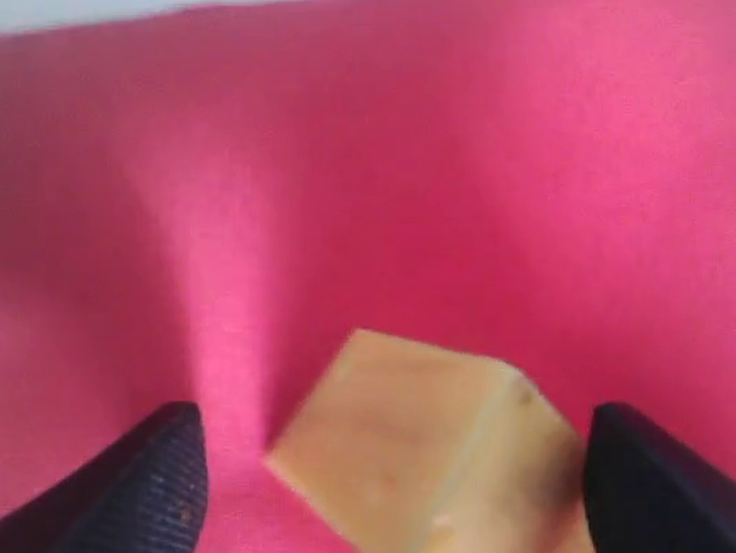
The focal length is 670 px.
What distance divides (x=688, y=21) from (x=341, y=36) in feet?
0.268

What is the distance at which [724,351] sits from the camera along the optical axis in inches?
5.87

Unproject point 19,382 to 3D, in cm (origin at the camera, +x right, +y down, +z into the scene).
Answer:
(-6.3, 1.9, 12.7)

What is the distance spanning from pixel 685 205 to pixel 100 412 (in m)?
0.131

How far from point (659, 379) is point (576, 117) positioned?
0.199 ft

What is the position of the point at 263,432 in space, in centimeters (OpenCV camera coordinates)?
(-2.0, 3.0, 13.4)

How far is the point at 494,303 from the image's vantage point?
0.143m

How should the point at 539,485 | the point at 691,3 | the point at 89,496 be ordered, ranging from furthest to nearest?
the point at 691,3 > the point at 539,485 > the point at 89,496

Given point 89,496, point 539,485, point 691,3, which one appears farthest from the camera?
point 691,3

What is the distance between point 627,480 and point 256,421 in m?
0.069

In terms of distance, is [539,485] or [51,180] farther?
[51,180]

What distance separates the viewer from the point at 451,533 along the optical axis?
9.7cm

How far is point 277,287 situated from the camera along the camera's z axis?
136 mm

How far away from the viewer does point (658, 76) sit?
15.3cm

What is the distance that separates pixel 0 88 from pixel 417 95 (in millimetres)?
82

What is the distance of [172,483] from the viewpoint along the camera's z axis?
0.104 m

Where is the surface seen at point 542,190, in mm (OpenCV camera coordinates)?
(38, -19, 147)

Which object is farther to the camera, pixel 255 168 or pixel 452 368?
pixel 255 168

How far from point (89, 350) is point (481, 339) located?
0.253 ft

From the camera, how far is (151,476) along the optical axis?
3.80 inches

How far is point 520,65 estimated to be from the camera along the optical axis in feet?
0.486

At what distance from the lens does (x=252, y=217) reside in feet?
0.448

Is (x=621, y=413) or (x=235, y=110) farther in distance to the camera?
(x=235, y=110)
